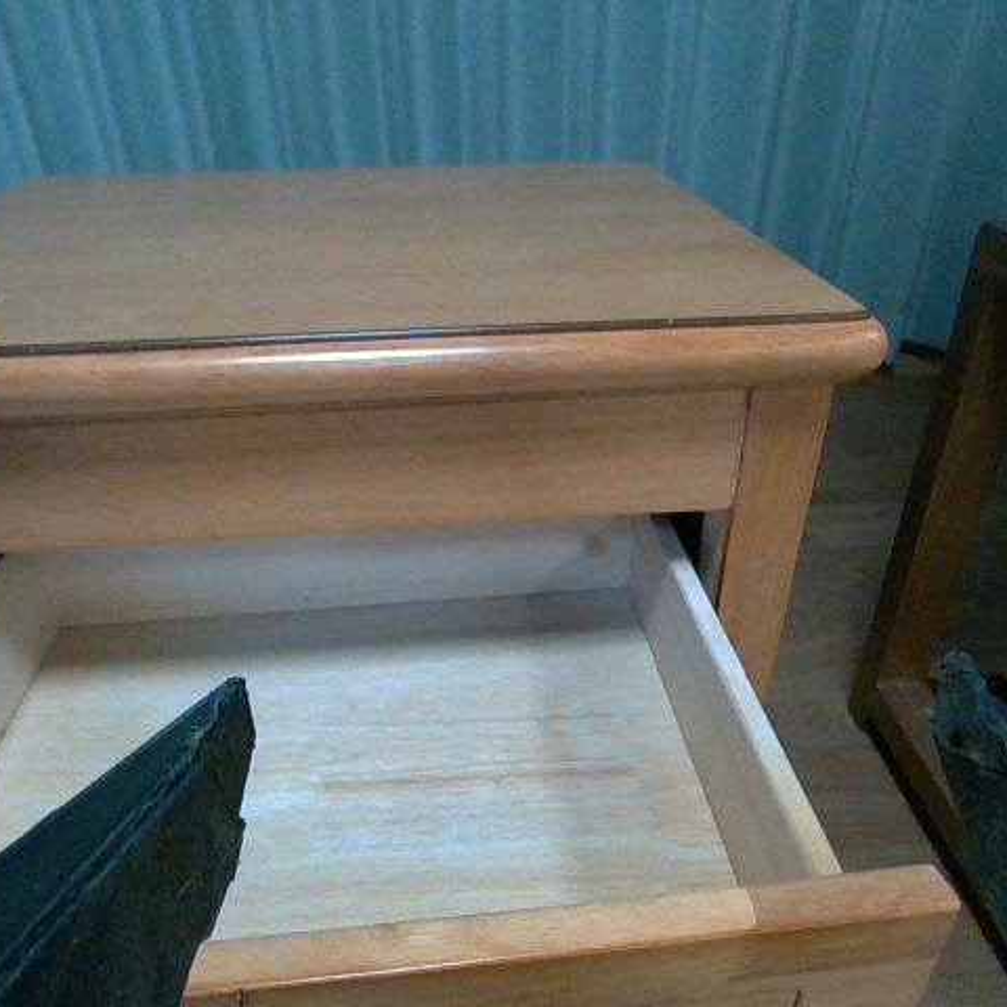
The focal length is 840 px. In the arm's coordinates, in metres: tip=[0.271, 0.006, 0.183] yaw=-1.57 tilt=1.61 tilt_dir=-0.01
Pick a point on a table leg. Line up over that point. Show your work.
Table leg: pixel (787, 418)
Going straight down, the gripper lands: below the picture
Error right in the picture ≈ 0.110 m
Error up in the picture ≈ 0.260 m
Picture right, in the arm's axes = (cos(yaw), sin(yaw)) = (cos(-1.57), sin(-1.57)) = (0.001, -1.000)
Picture up, in the arm's axes = (-sin(yaw), cos(yaw)) = (1.000, 0.001)
Move = error right × picture right + error up × picture up = 0.110 × (0.001, -1.000) + 0.260 × (1.000, 0.001) = (0.260, -0.110) m
Target = tip + move = (0.271, 0.006) + (0.260, -0.110) = (0.531, -0.104) m
Length of the move = √(0.260² + (-0.110)²) = 0.282 m
Lined up already (within 0.02 m)? 0.282 ≥ 0.02, so no
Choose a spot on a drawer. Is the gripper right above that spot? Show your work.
Drawer: pixel (525, 796)
Going straight down, the gripper lands: below the picture
Error right in the picture ≈ -0.008 m
Error up in the picture ≈ 0.195 m
Picture right, in the arm's axes = (cos(yaw), sin(yaw)) = (cos(-1.57), sin(-1.57)) = (0.001, -1.000)
Picture up, in the arm's axes = (-sin(yaw), cos(yaw)) = (1.000, 0.001)
Move = error right × picture right + error up × picture up = -0.008 × (0.001, -1.000) + 0.195 × (1.000, 0.001) = (0.195, 0.008) m
Target = tip + move = (0.271, 0.006) + (0.195, 0.008) = (0.466, 0.014) m
Length of the move = √(0.195² + 0.008²) = 0.195 m
Lined up (within 0.02 m)? 0.195 ≥ 0.02, so no
